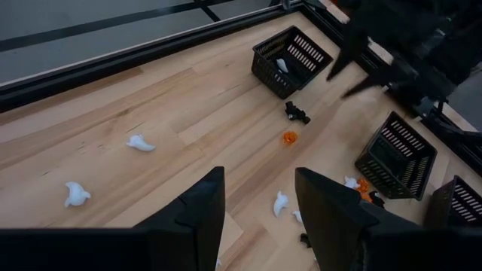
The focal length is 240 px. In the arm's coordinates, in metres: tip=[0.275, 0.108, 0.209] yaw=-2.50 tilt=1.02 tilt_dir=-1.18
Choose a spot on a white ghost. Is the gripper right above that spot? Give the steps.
White ghost: at (77, 194)
Going straight down, the gripper lands at: (181, 258)
Gap right in the picture ≈ -0.122 m
Gap up in the picture ≈ 0.055 m
Picture right, in the arm's axes = (cos(yaw), sin(yaw)) = (cos(-2.50), sin(-2.50)) = (-0.801, -0.598)
Picture up, in the arm's axes = (-sin(yaw), cos(yaw)) = (0.598, -0.801)
Move = gap right * picture right + gap up * picture up = -0.122 * (-0.801, -0.598) + 0.055 * (0.598, -0.801) = (0.131, 0.029) m
Goal = tip + move = (0.275, 0.108) + (0.131, 0.029) = (0.406, 0.137) m
Length of the move = sqrt(0.131^2 + 0.029^2) = 0.134 m
Lined up (within 0.02 m)? 0.134 >= 0.02, so no
